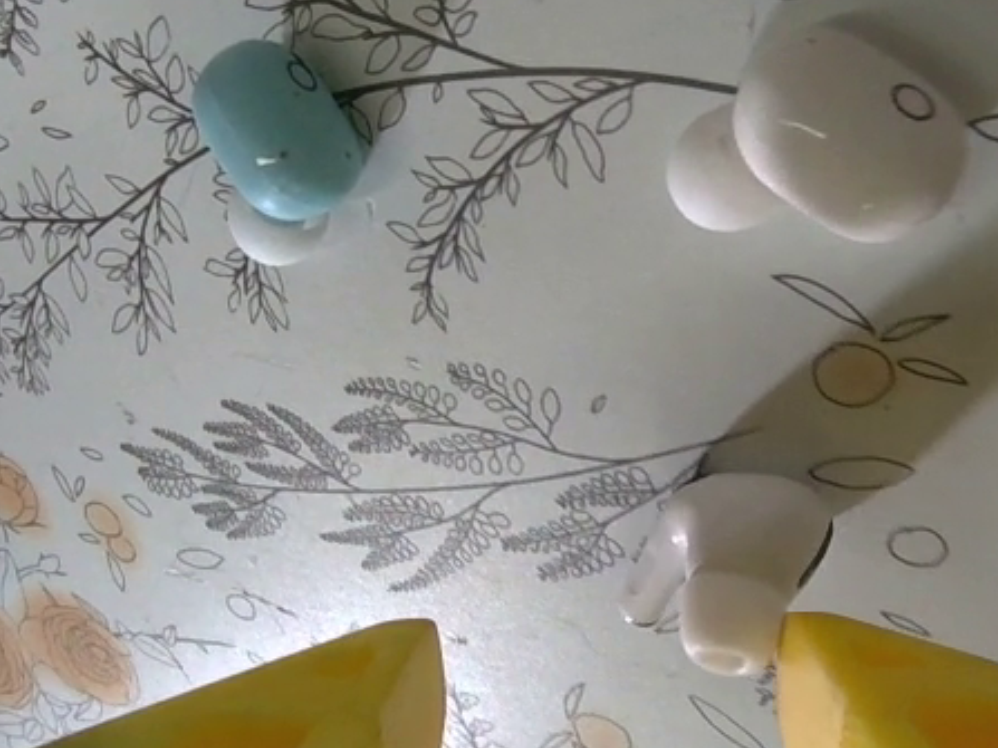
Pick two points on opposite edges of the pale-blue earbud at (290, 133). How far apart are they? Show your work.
Physical size ≈ 1.5 cm
Opposite edges: (229, 177), (336, 101)
Size in pixels = √((336 - 229)² + (177 - 101)²) = 131 px
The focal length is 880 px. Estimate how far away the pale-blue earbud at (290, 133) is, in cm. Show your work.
Depth = focal length · physical size / size in pixels = 880 · 1.5 / 131 = 10.1 cm
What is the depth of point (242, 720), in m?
0.07
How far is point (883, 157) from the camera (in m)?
0.07
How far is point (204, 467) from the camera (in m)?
0.14
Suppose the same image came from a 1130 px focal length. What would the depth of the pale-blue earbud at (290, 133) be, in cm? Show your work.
Depth = focal length · physical size / size in pixels = 1130 · 1.5 / 131 = 12.9 cm
